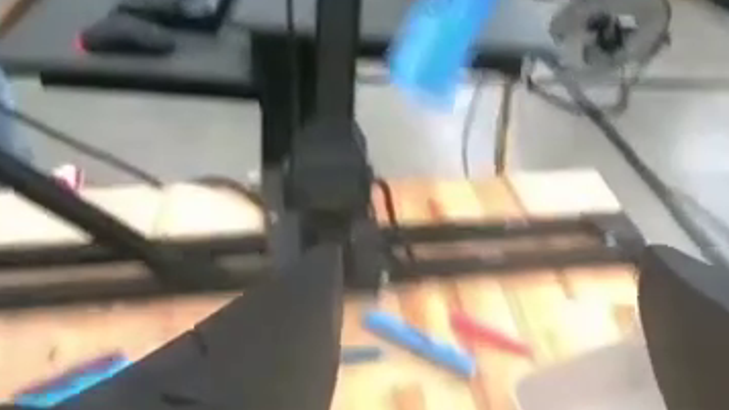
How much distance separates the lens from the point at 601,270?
765mm

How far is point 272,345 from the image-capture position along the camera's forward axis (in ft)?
0.238

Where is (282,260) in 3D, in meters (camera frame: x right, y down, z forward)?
(-0.082, 0.056, 0.707)

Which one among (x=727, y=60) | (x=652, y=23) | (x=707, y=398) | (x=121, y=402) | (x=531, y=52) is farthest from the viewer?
(x=727, y=60)

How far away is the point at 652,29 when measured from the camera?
2.823 meters

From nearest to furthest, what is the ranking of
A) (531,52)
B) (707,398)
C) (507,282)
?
(707,398) → (507,282) → (531,52)

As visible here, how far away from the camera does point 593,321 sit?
2.293ft

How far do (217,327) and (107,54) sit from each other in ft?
3.214

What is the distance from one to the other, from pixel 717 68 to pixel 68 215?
3744 mm

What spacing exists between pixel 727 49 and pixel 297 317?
4.375m

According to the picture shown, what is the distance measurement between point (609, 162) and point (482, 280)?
2.125 meters

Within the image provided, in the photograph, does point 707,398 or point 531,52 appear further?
point 531,52

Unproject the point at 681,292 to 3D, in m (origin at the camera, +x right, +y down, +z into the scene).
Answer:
(0.043, 0.012, 0.087)

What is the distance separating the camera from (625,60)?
2.876 m

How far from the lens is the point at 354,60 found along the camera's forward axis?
594mm

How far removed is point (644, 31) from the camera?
9.193 ft

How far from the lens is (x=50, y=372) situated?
2.024ft

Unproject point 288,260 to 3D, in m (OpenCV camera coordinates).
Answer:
(-0.076, 0.056, 0.705)

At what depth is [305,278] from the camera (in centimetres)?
9.2

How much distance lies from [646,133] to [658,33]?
1.540 feet

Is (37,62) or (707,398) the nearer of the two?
(707,398)

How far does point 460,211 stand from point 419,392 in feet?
0.909

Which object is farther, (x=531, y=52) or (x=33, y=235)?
(x=531, y=52)
